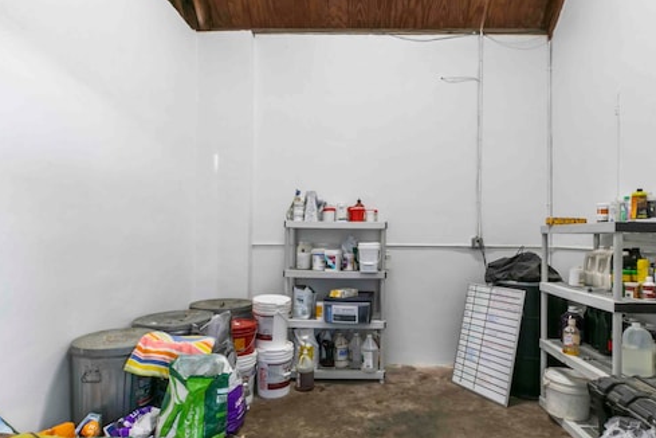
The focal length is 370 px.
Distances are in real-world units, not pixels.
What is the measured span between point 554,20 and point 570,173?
1348 millimetres

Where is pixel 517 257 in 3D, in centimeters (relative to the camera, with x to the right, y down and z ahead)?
(149, 30, 277)

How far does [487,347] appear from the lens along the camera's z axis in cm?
261

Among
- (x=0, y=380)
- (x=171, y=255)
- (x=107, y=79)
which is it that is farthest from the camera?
(x=171, y=255)

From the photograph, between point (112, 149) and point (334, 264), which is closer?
point (112, 149)

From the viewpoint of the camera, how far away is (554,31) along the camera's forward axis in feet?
10.0

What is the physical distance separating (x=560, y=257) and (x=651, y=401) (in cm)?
175

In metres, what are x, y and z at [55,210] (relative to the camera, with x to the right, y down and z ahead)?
(-1.33, -0.04, 1.93)

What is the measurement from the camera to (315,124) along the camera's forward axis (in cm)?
331

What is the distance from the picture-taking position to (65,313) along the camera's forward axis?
1.97 meters

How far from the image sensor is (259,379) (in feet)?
8.50

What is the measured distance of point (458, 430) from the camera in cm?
207

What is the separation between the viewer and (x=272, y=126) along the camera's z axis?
3.36 metres

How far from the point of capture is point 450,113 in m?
3.19

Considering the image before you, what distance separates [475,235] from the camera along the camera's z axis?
3103mm

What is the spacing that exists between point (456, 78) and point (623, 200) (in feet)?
5.64

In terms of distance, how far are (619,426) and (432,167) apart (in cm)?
228

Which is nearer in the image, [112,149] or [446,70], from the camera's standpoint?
[112,149]

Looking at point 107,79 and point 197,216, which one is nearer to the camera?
point 107,79

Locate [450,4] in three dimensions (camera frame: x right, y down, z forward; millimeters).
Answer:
(1046, -1812, 3112)

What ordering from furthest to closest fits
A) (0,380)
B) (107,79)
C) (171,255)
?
(171,255) > (107,79) > (0,380)

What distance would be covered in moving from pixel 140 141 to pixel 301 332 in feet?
5.78

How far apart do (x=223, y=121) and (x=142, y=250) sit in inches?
53.2
